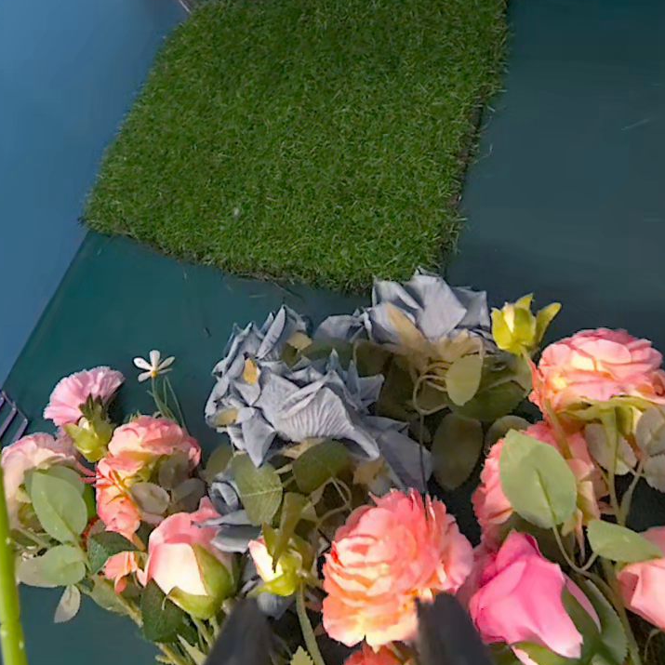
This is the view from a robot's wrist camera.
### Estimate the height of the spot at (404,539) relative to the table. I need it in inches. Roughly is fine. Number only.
4

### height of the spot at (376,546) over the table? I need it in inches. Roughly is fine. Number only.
5

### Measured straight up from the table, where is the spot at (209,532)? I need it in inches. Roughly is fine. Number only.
3

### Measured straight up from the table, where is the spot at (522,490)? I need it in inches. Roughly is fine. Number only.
3

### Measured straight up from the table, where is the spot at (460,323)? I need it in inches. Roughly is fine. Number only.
2

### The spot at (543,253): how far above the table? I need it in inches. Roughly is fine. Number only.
0

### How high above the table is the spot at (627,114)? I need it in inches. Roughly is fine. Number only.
0

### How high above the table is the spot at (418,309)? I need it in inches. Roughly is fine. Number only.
3

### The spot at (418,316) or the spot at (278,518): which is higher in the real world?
spot at (278,518)

